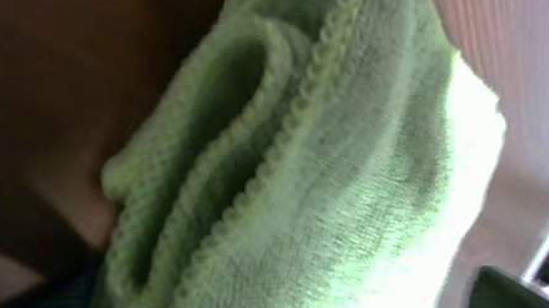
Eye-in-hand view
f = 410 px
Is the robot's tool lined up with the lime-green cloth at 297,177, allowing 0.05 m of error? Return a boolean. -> true
